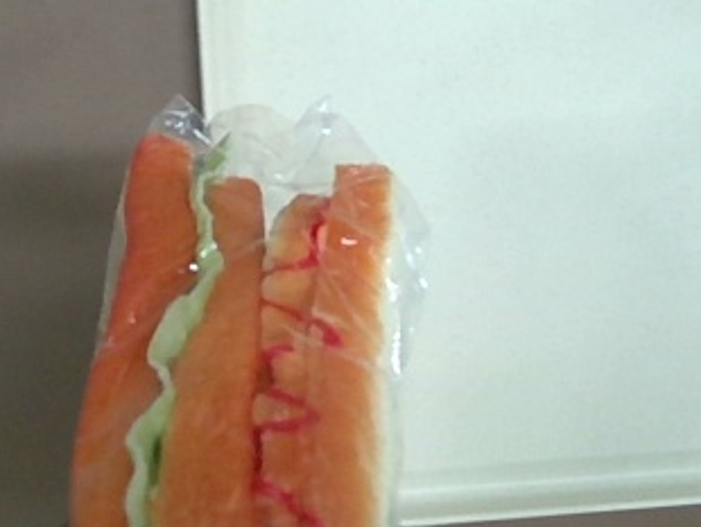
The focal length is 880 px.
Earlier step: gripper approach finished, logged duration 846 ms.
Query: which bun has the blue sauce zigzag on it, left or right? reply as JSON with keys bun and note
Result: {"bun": "right", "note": "the sauce zigzag is red, not blue"}
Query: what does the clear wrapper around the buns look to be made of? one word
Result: Plastic
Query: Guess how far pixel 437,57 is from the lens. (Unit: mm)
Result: 329
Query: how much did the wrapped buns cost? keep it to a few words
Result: can't tell from the photo
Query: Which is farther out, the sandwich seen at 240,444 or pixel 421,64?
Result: pixel 421,64
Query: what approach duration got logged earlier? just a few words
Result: 846 ms
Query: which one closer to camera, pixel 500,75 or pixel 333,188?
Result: pixel 333,188
